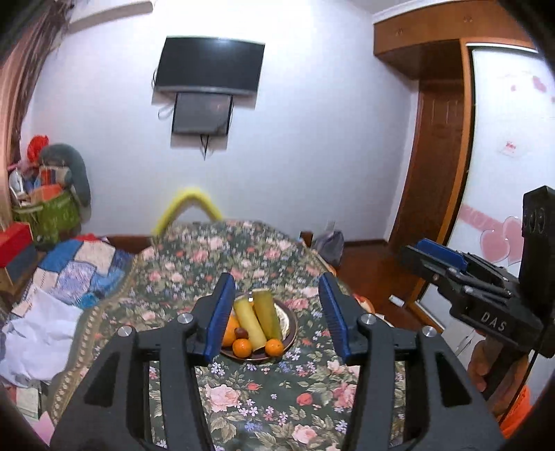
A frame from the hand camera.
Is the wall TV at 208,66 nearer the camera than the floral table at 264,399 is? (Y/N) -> N.
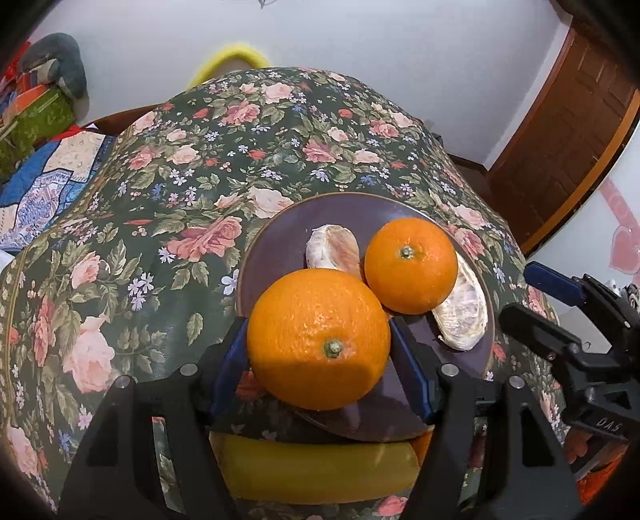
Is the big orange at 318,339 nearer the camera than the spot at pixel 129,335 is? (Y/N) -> Y.
